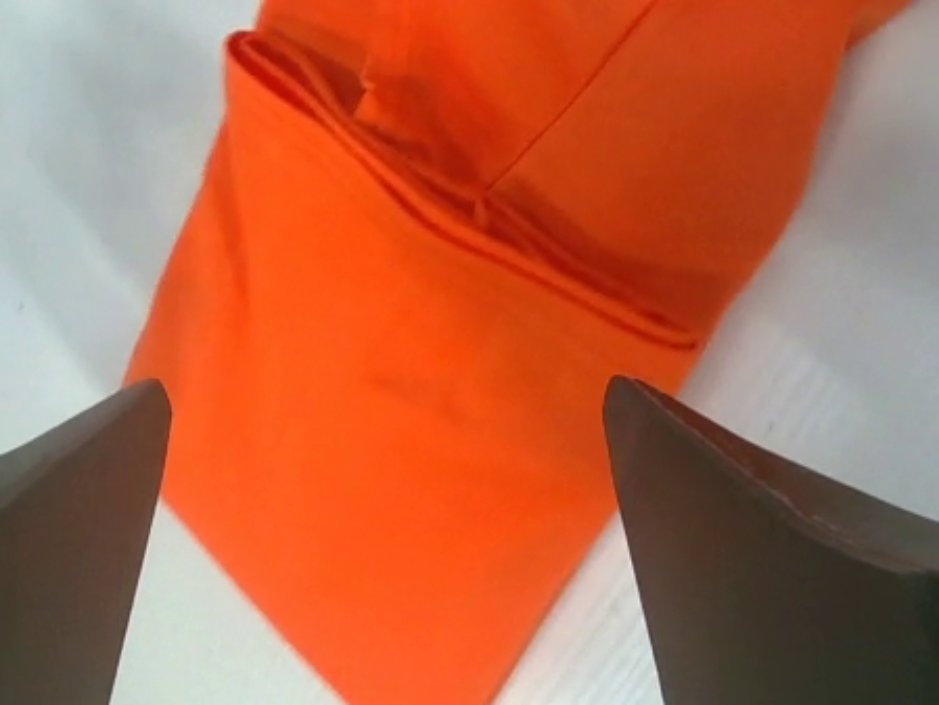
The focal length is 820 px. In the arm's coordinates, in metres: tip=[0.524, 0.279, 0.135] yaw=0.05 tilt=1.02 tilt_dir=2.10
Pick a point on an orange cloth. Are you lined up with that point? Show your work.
Orange cloth: at (532, 78)
Where the gripper would land if lowered vertically: (585, 376)
Offset right in the picture ≈ -0.019 m
Offset up in the picture ≈ 0.086 m
Picture right, in the arm's axes = (cos(yaw), sin(yaw)) = (cos(0.05), sin(0.05)) = (0.999, 0.050)
Picture up, in the arm's axes = (-sin(yaw), cos(yaw)) = (-0.050, 0.999)
Move = offset right × picture right + offset up × picture up = -0.019 × (0.999, 0.050) + 0.086 × (-0.050, 0.999) = (-0.023, 0.085) m
Goal = tip + move = (0.524, 0.279) + (-0.023, 0.085) = (0.501, 0.364) m
Length of the move = √((-0.023)² + 0.085²) = 0.088 m
Lined up (within 0.02 m)? 0.088 ≥ 0.02, so no
